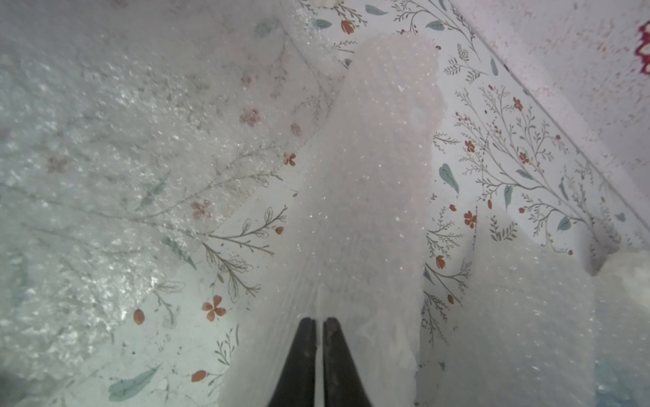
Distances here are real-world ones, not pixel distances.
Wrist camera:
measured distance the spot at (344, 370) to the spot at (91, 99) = 9 in
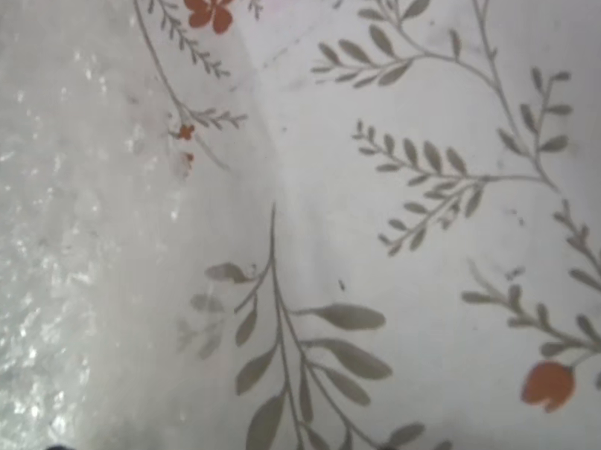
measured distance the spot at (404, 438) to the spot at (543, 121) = 3 in
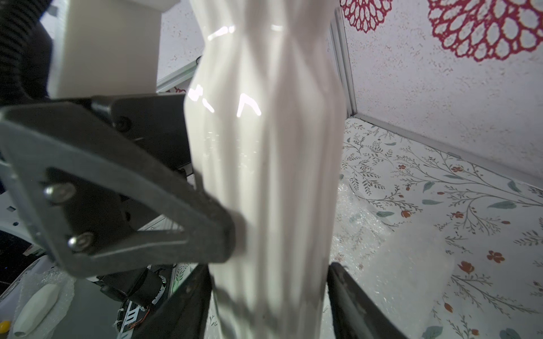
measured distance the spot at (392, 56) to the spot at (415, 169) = 11 in
